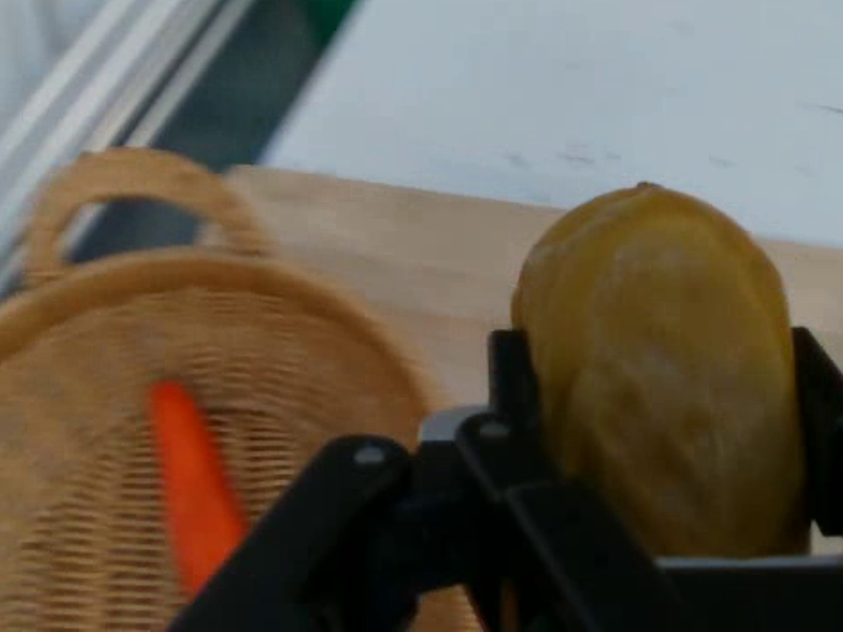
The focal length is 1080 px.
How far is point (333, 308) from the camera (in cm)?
47.2
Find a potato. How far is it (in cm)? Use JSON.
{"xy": [657, 364], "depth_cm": 15.4}
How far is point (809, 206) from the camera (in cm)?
53.8
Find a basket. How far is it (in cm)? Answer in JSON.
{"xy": [76, 400], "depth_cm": 49.9}
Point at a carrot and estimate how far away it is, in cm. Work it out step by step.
Position in the image: (192, 482)
Edges: (162, 490), (227, 479)
Apparent size = sqrt((227 - 162)^2 + (490 - 479)^2) = 66 px
True size: about 2.8 cm
Depth = focal length * true size / apparent size = 1080 * 2.8 / 66 = 45.8 cm
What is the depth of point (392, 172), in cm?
58.8
